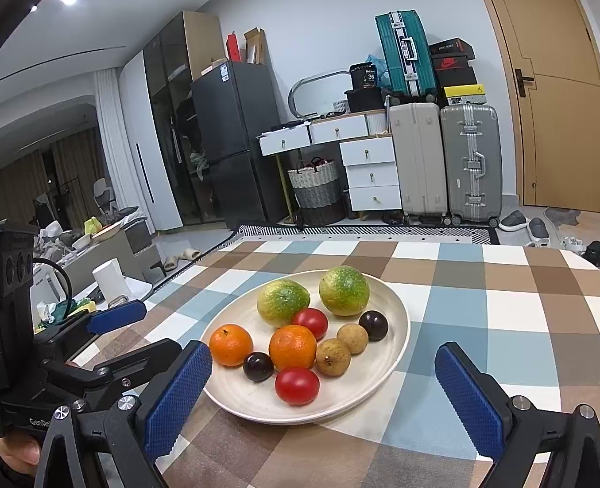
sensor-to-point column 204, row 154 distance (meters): 2.58
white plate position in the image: column 393, row 318
